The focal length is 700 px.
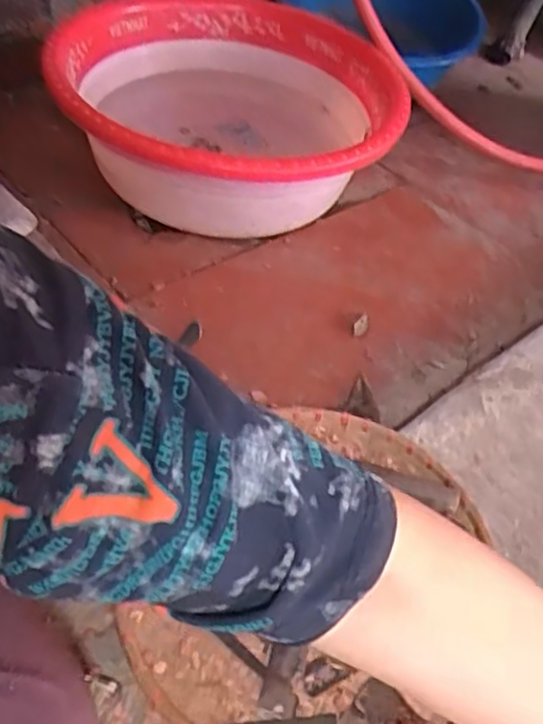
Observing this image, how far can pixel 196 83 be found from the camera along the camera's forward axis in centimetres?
106.8

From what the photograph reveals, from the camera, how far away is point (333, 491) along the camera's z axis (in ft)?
0.871

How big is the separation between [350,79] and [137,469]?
3.323ft

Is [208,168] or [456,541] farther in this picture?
[208,168]

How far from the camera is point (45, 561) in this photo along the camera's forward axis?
0.227 meters

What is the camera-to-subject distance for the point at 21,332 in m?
0.195

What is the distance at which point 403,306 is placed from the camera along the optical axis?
909 millimetres

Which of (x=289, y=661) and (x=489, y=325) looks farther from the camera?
(x=489, y=325)

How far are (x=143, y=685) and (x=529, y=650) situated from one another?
29.6 cm

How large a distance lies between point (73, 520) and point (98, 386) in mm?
42

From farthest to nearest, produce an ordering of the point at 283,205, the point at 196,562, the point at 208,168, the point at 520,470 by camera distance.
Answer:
the point at 283,205, the point at 208,168, the point at 520,470, the point at 196,562

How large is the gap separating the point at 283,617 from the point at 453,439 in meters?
0.472

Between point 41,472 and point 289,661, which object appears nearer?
point 41,472

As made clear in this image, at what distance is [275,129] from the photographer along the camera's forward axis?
3.562 feet

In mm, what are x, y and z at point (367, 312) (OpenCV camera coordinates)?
(122, -64, 887)

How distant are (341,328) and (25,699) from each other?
559 mm

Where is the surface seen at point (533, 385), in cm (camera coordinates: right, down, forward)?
(28.3, 2.5, 75.6)

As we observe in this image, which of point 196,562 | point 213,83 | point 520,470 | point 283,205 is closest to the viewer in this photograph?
point 196,562

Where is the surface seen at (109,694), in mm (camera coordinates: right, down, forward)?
(-111, 227, 486)

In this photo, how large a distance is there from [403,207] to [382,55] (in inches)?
10.18

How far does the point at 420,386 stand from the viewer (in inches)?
31.43

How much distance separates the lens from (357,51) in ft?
3.628

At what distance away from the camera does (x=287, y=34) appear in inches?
45.05
